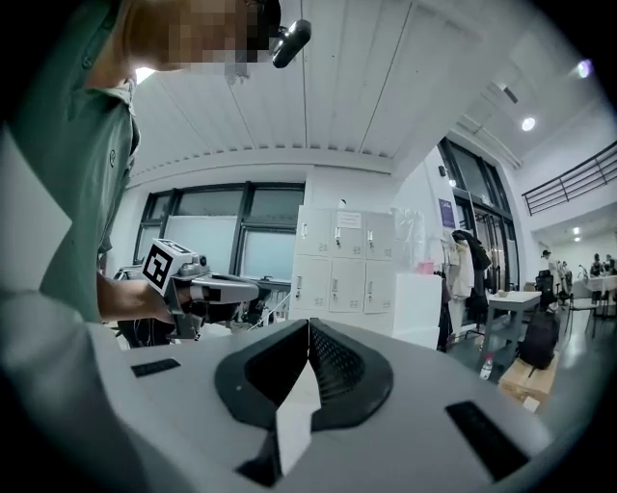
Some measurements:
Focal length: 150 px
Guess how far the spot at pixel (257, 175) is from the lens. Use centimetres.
roughly 196.6 centimetres
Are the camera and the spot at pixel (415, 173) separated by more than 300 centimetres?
no
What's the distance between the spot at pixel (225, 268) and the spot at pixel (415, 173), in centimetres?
roughly 319.8 centimetres
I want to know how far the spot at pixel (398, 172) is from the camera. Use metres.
roughly 1.662 metres
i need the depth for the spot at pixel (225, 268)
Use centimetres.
roughly 193.7 centimetres
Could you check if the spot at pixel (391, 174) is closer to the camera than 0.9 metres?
no
